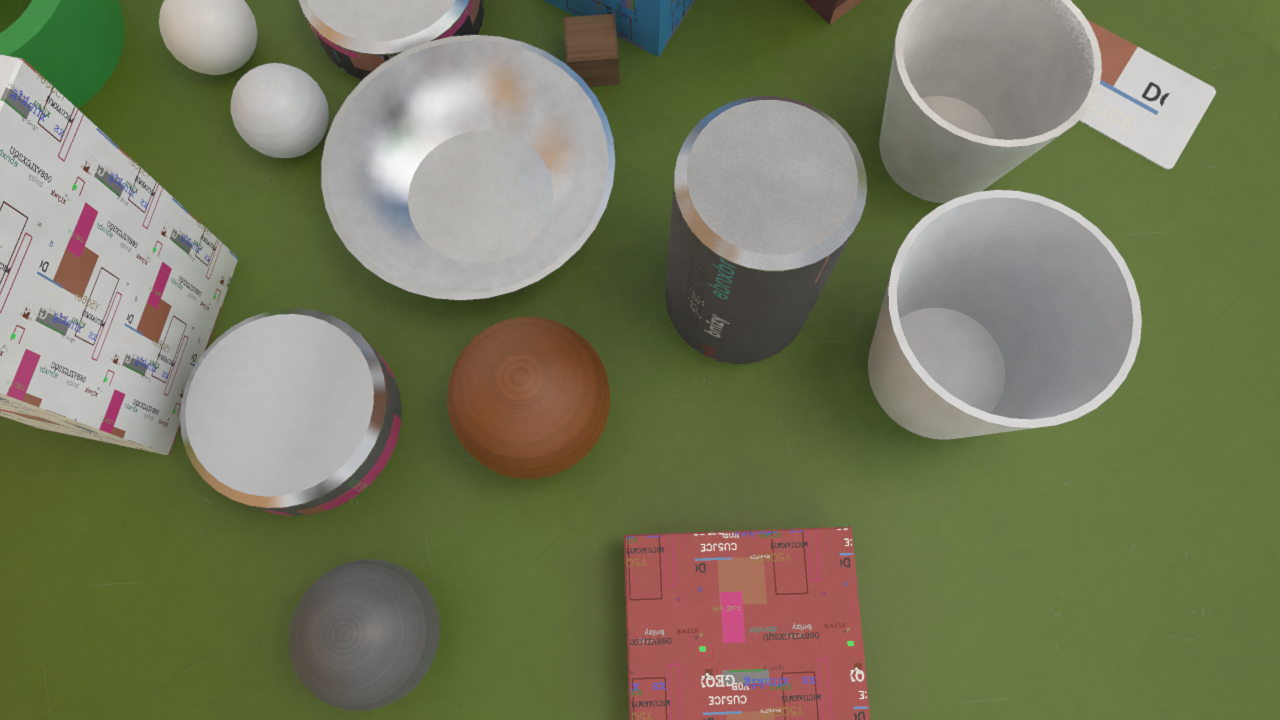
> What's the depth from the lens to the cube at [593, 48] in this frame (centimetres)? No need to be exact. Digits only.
44
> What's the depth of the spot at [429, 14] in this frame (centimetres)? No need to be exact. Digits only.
43
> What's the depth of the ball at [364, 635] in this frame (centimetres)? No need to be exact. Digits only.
34
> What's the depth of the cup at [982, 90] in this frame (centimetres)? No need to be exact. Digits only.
45
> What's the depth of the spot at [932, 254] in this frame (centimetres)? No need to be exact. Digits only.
38
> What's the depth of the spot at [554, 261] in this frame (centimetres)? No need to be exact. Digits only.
41
